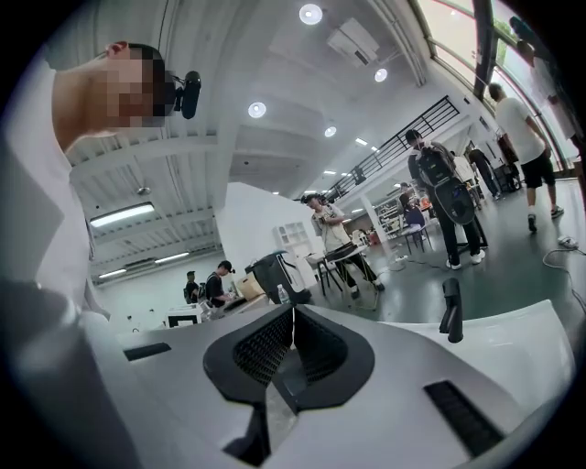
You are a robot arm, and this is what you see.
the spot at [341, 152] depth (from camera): 620 cm
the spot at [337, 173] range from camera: 779 cm
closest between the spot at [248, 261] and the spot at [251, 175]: The spot at [248, 261]
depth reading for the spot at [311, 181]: 745 cm
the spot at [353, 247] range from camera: 157 cm
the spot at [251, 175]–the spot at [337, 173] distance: 501 cm
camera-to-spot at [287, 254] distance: 252 cm
